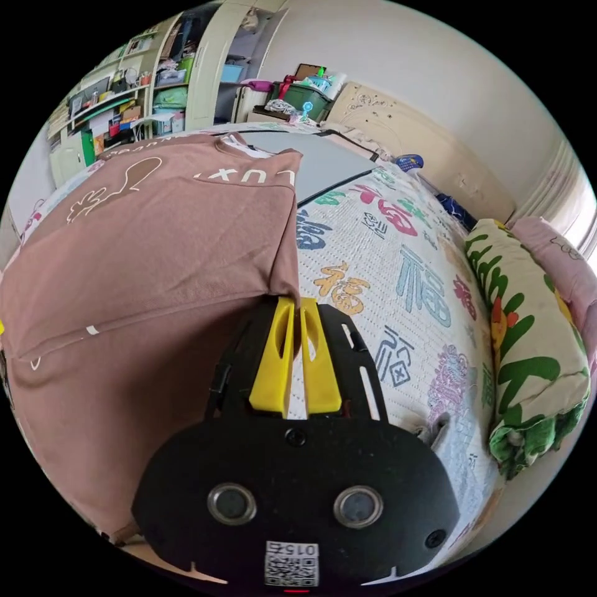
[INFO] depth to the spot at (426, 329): 28.0 centimeters
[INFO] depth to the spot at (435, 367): 24.3 centimeters
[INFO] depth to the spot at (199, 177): 28.3 centimeters
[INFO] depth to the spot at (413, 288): 32.4 centimeters
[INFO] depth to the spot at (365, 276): 29.2 centimeters
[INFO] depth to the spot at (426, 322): 28.8 centimeters
